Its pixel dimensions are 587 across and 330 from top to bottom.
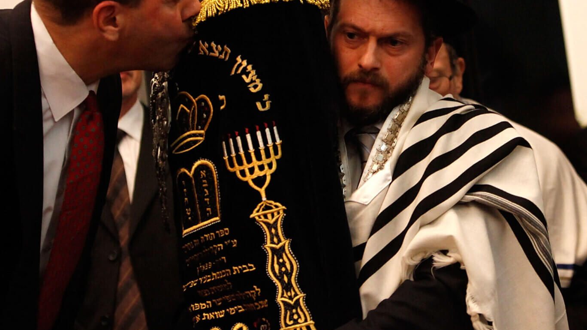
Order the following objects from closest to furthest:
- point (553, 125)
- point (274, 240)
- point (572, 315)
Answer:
point (274, 240), point (572, 315), point (553, 125)

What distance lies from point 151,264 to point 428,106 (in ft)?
4.22

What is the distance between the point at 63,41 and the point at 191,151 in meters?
0.42

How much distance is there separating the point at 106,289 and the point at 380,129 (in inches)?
50.8

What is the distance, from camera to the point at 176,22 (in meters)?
2.46

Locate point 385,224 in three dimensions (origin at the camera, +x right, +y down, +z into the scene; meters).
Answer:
(0.24, 0.16, 2.53)

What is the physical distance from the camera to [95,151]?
2.61 meters

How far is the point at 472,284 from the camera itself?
2.36 metres

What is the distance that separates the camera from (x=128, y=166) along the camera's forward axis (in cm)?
375

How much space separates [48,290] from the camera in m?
2.58

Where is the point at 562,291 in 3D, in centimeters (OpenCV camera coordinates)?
(101, 47, 358)

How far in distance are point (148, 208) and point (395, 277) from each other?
136 cm

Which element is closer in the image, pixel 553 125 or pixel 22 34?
pixel 22 34

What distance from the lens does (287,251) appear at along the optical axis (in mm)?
2368

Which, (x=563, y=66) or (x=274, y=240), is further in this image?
(x=563, y=66)

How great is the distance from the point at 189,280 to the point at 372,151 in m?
0.61

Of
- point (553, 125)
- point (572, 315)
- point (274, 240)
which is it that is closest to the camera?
point (274, 240)

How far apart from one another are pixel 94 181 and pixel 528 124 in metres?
2.55

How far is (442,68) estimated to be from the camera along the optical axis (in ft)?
12.5

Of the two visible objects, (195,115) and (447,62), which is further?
(447,62)

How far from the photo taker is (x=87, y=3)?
7.90 feet

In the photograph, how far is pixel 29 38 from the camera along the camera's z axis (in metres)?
2.40

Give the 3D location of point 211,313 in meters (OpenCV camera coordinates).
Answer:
(-0.21, 0.37, 2.46)
